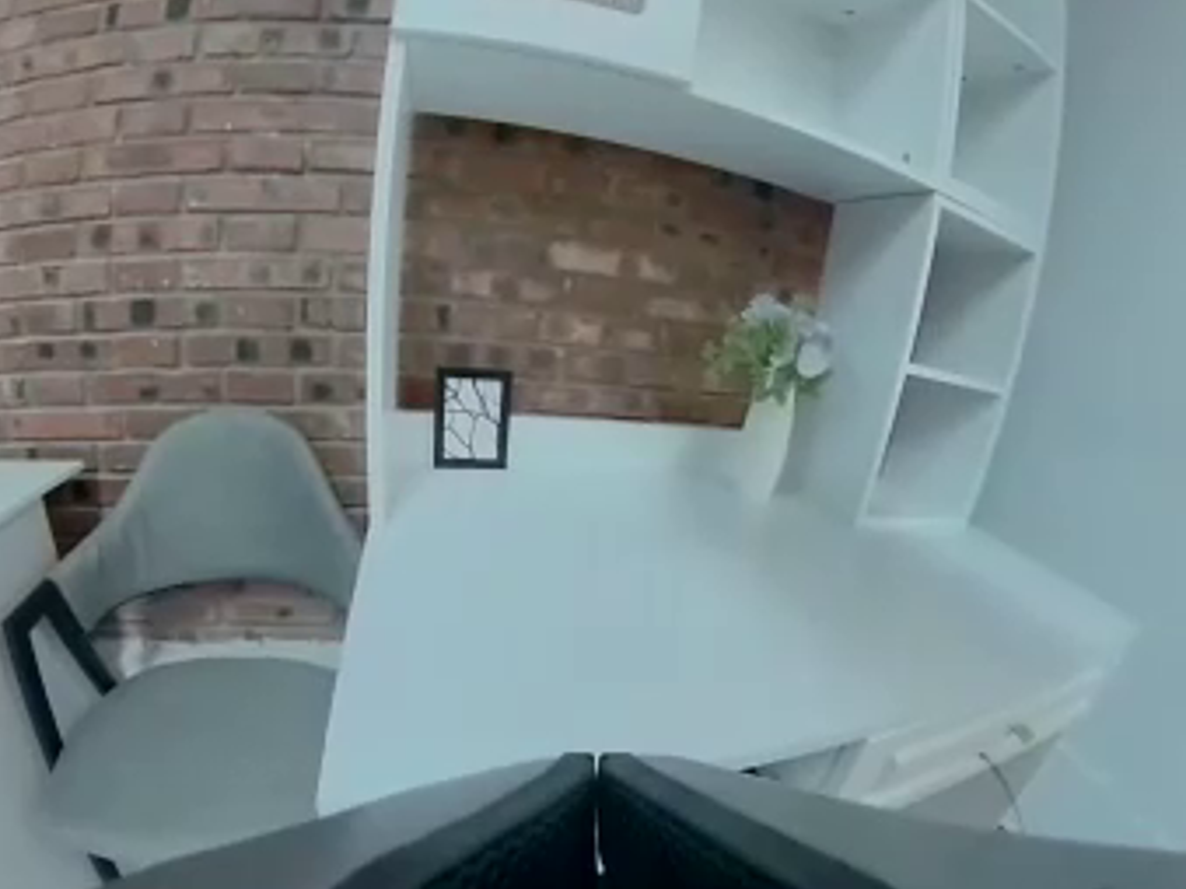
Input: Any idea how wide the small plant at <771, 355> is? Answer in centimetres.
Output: 14.1 centimetres
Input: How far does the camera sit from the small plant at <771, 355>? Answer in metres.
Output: 0.675 metres
